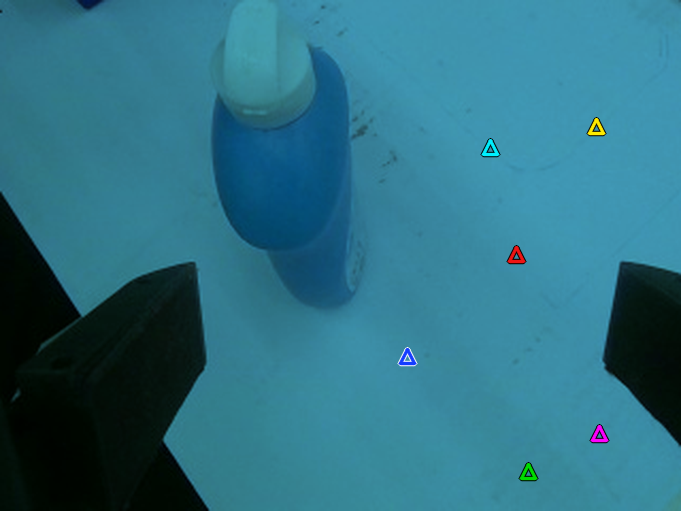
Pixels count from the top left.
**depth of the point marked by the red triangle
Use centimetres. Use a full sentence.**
The point marked by the red triangle sits 34 centimeters from the camera.

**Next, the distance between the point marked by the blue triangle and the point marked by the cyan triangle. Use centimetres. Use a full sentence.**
The point marked by the blue triangle and the point marked by the cyan triangle are 18 centimeters apart.

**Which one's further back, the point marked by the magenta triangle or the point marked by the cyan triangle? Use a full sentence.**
Looking at the point marked by the magenta triangle and the point marked by the cyan triangle, the one further back is the point marked by the cyan triangle.

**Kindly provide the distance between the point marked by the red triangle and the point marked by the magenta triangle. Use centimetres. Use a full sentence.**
The Euclidean distance from the point marked by the red triangle to the point marked by the magenta triangle measures 13 centimeters.

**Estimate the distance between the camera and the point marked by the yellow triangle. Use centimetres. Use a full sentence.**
From where the picture was taken, the point marked by the yellow triangle is about 35 centimeters away.

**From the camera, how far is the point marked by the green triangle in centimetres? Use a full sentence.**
From the viewpoint of this photo, the point marked by the green triangle is 31 centimeters away.

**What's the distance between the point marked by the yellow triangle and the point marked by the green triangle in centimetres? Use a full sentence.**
The direct distance between the point marked by the yellow triangle and the point marked by the green triangle works out to 26 centimeters.

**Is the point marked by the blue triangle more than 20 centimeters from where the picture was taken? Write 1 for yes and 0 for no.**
1

